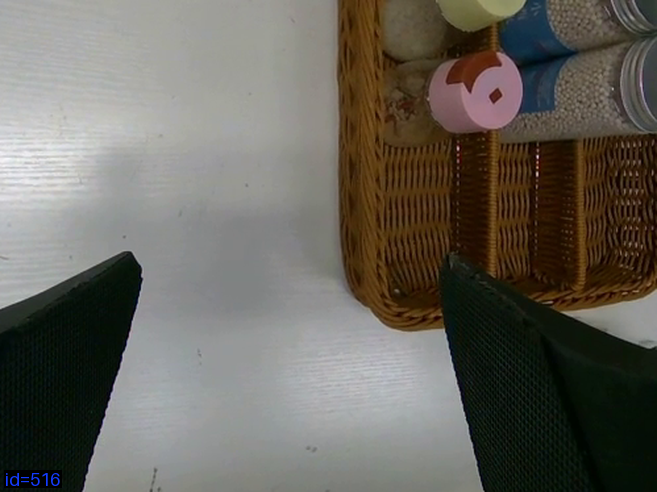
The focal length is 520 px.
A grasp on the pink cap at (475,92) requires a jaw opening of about 5.6 cm.
